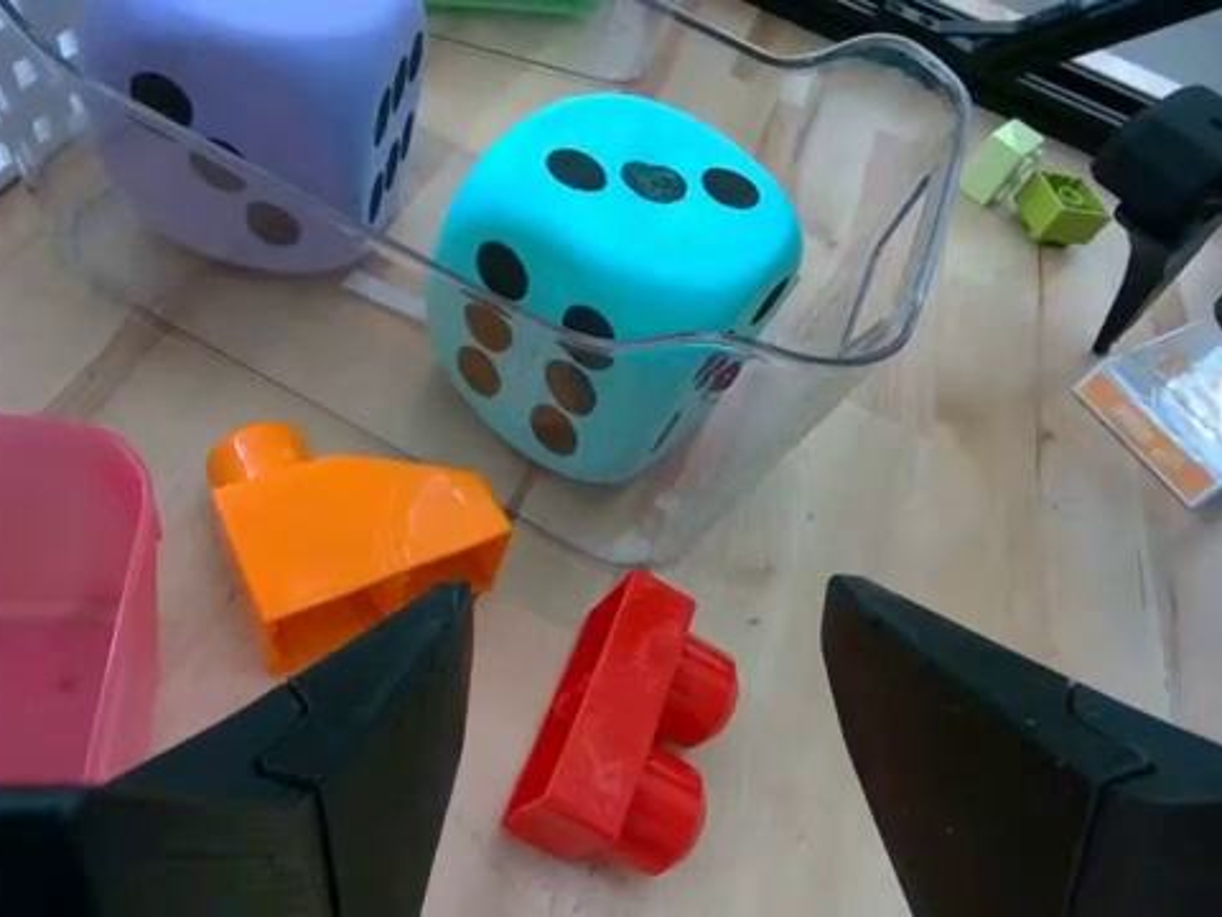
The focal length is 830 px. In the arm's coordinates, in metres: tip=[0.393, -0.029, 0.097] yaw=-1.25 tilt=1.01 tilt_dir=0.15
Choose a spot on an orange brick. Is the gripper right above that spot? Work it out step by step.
Orange brick: at (350, 541)
Spot straight below the gripper: (515, 796)
Gap right in the image ≈ -0.044 m
Gap up in the image ≈ 0.052 m
Image right, in the arm's axes = (cos(yaw), sin(yaw)) = (cos(-1.25), sin(-1.25)) = (0.315, -0.949)
Image up, in the arm's axes = (-sin(yaw), cos(yaw)) = (0.949, 0.315)
Move = gap right · image right + gap up · image up = -0.044 · (0.315, -0.949) + 0.052 · (0.949, 0.315) = (0.035, 0.058) m
Target = tip + move = (0.393, -0.029) + (0.035, 0.058) = (0.428, 0.029) m
Length of the move = √(0.035² + 0.058²) = 0.068 m
Lined up (within 0.02 m)? 0.068 ≥ 0.02, so no
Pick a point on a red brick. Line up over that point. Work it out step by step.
Red brick: at (625, 727)
Spot straight below the gripper: (515, 796)
Gap right in the image ≈ 0.022 m
Gap up in the image ≈ 0.013 m
Image right, in the arm's axes = (cos(yaw), sin(yaw)) = (cos(-1.25), sin(-1.25)) = (0.315, -0.949)
Image up, in the arm's axes = (-sin(yaw), cos(yaw)) = (0.949, 0.315)
Move = gap right · image right + gap up · image up = 0.022 · (0.315, -0.949) + 0.013 · (0.949, 0.315) = (0.019, -0.017) m
Target = tip + move = (0.393, -0.029) + (0.019, -0.017) = (0.412, -0.046) m
Length of the move = √(0.019² + (-0.017)²) = 0.025 m
Lined up to begin with (within 0.02 m)? 0.025 ≥ 0.02, so no
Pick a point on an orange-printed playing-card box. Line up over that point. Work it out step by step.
Orange-printed playing-card box: at (1197, 408)
Spot straight below the gripper: (515, 796)
Gap right in the image ≈ 0.278 m
Gap up in the image ≈ 0.170 m
Image right, in the arm's axes = (cos(yaw), sin(yaw)) = (cos(-1.25), sin(-1.25)) = (0.315, -0.949)
Image up, in the arm's axes = (-sin(yaw), cos(yaw)) = (0.949, 0.315)
Move = gap right · image right + gap up · image up = 0.278 · (0.315, -0.949) + 0.170 · (0.949, 0.315) = (0.249, -0.210) m
Target = tip + move = (0.393, -0.029) + (0.249, -0.210) = (0.642, -0.239) m
Length of the move = √(0.249² + (-0.210)²) = 0.326 m
Lined up to begin with (within 0.02 m)? 0.326 ≥ 0.02, so no
